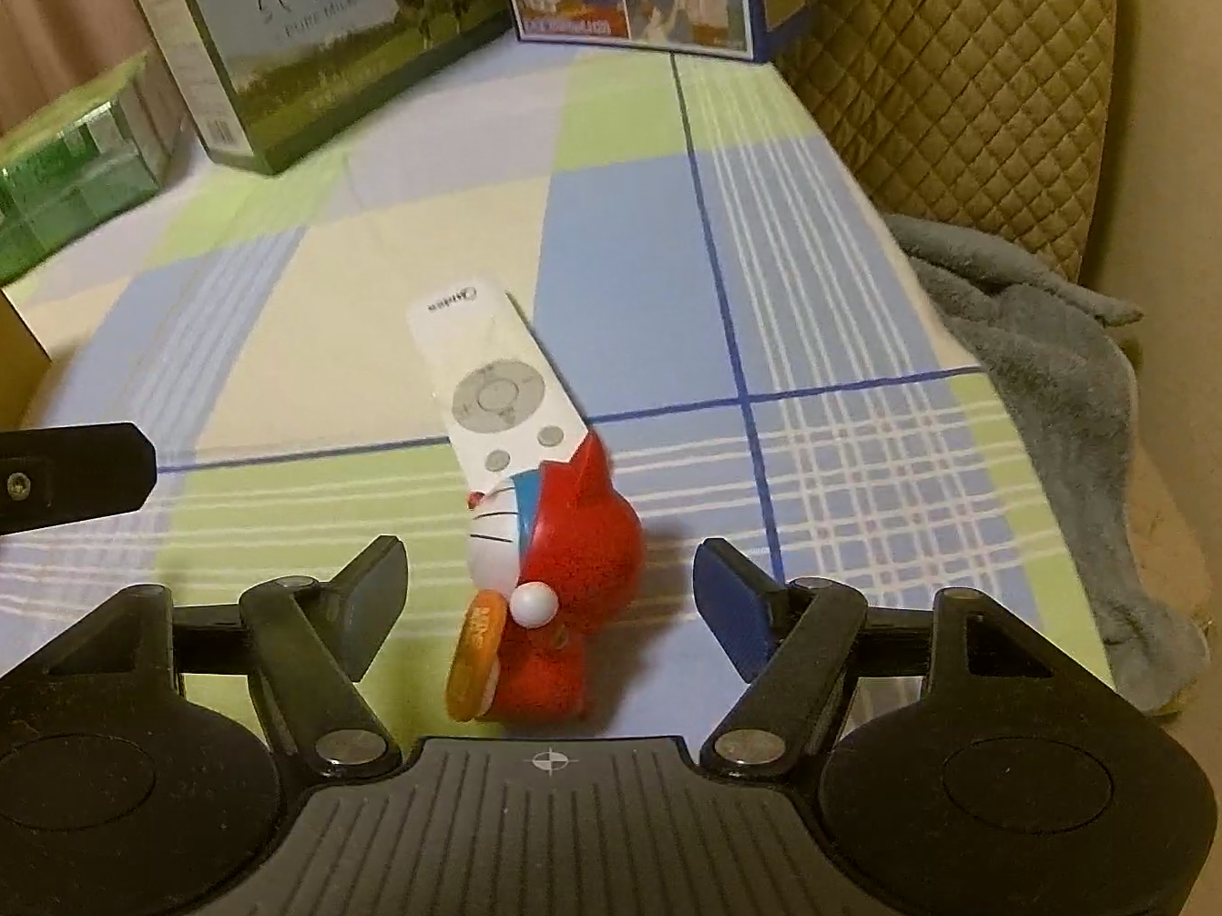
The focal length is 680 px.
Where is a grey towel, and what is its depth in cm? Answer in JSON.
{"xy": [1043, 347], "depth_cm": 45.5}
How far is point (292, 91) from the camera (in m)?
0.425
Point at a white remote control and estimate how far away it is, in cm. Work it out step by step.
Position in the image: (507, 412)
Opposite edges: (436, 402), (545, 358)
Span in the image = √((545 − 436)² + (402 − 358)²) = 118 px
Real span ≈ 4.0 cm
Distance from the camera = focal length × real span ÷ span in the image = 680 × 4.0 ÷ 118 = 23.1 cm
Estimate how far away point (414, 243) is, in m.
0.333
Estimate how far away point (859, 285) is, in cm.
24.6
